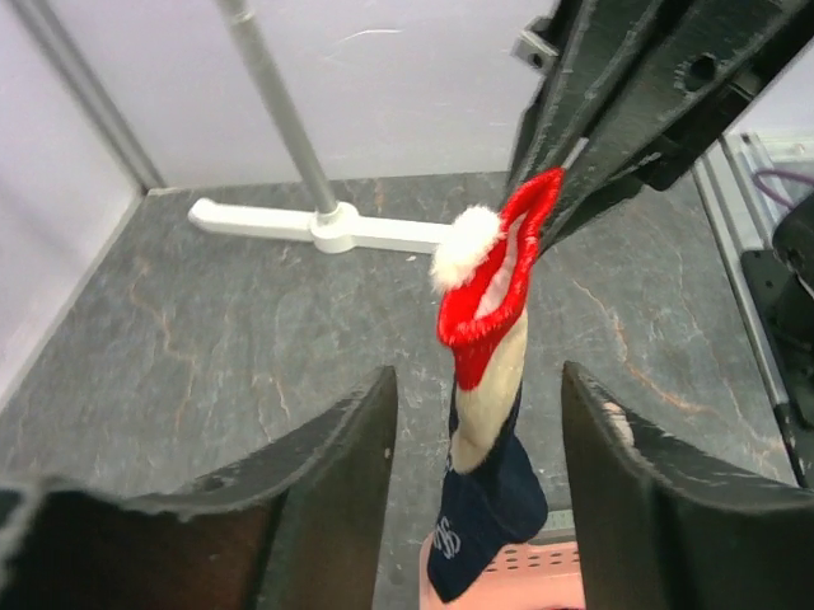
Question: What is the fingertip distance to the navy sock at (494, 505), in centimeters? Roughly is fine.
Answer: About 6 cm.

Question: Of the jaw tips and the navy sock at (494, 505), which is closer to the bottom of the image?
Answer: The navy sock at (494, 505).

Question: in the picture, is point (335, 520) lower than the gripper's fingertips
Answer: Yes.

